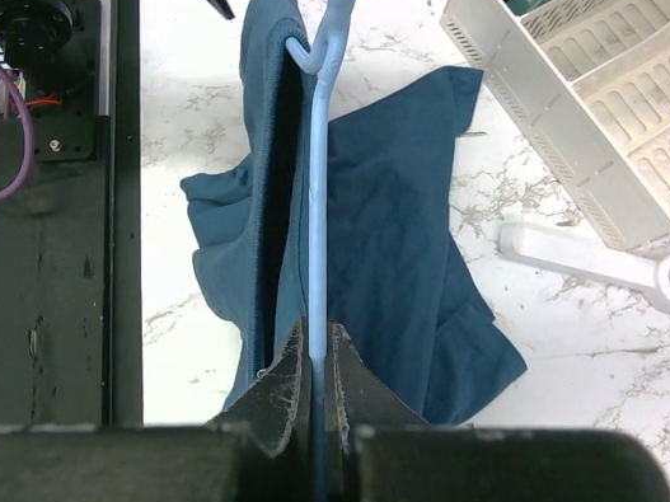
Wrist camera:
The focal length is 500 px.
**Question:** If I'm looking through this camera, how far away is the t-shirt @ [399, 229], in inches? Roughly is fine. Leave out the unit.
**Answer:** 19

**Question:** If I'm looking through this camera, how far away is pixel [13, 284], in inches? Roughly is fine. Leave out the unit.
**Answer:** 18

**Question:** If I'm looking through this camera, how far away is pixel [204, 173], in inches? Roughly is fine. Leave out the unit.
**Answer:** 19

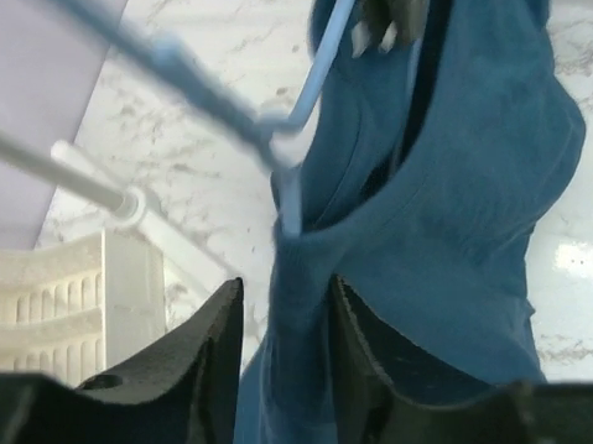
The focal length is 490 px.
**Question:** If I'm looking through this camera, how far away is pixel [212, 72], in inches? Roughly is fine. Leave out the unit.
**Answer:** 24

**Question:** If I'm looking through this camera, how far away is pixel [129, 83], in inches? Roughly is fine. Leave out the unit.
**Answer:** 27

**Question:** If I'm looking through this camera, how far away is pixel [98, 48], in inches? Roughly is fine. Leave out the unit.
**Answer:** 28

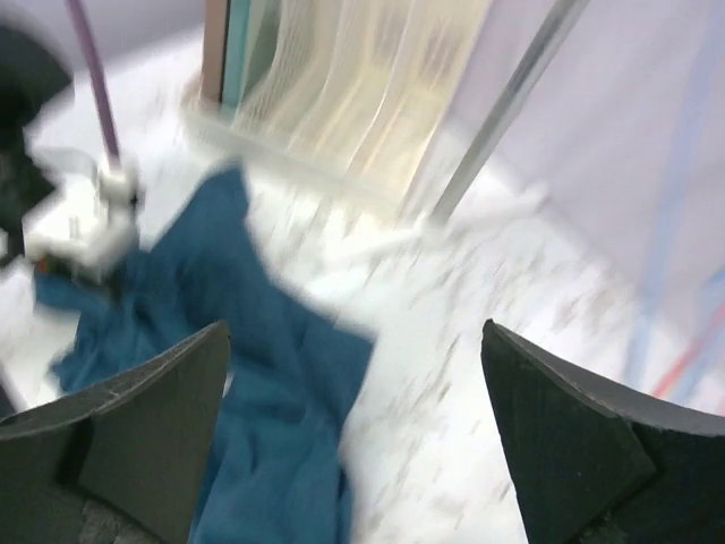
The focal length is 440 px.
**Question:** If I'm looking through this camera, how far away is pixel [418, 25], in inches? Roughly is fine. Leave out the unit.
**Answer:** 24

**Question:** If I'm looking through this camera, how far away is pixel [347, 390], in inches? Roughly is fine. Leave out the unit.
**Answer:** 21

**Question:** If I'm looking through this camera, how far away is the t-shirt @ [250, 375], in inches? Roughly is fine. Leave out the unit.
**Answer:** 20

